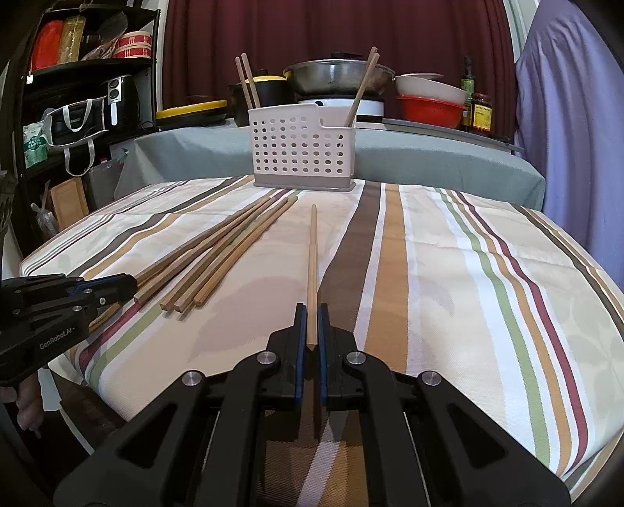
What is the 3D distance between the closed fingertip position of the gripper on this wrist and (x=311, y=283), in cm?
3.5

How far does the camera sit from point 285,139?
36.9cm

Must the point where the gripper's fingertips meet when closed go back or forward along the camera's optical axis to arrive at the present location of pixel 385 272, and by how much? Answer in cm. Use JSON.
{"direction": "forward", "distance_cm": 5.6}

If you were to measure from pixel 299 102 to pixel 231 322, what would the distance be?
2.124ft

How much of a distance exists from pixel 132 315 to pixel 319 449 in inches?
6.12

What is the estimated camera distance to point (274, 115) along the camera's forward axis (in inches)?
13.89

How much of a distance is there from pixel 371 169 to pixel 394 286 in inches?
15.78

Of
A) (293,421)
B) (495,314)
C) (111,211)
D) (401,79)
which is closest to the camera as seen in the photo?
(293,421)

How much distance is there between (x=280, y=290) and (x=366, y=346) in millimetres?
73

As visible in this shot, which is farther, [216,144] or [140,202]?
[216,144]

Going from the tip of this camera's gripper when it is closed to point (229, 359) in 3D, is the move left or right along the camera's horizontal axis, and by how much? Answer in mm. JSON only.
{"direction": "left", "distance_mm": 46}

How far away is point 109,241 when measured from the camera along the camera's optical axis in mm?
250

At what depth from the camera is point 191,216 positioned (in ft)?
0.997

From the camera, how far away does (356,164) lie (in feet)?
1.663

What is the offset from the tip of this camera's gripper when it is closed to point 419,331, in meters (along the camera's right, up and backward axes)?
(0.064, -0.012, -0.001)

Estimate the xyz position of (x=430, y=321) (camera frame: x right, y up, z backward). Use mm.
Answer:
(76, -44, -136)

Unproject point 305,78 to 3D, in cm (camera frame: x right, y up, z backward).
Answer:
(-1.7, 45.6, -51.1)

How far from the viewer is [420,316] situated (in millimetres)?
141

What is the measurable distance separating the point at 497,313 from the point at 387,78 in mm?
640

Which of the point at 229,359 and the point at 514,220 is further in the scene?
the point at 514,220

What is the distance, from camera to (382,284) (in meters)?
0.172

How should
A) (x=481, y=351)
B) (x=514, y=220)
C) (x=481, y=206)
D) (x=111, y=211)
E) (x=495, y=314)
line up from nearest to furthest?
1. (x=481, y=351)
2. (x=495, y=314)
3. (x=514, y=220)
4. (x=481, y=206)
5. (x=111, y=211)

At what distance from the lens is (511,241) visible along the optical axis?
22.6 centimetres

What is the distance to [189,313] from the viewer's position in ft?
0.482

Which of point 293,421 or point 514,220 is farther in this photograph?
point 514,220

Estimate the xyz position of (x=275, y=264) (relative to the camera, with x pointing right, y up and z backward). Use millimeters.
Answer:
(-31, -10, -198)

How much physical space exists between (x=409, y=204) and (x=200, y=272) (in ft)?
0.960
